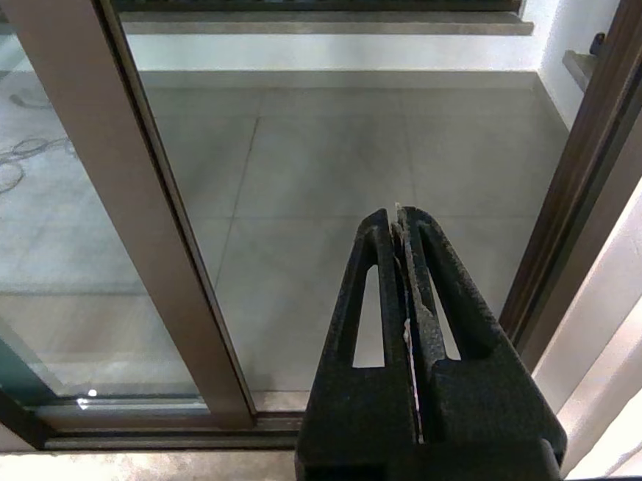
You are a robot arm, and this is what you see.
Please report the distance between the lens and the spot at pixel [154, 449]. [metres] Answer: I'd estimate 1.172 m.
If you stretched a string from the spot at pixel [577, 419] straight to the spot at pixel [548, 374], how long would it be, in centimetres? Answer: roughly 9.3 cm
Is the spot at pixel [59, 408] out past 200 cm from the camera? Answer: no
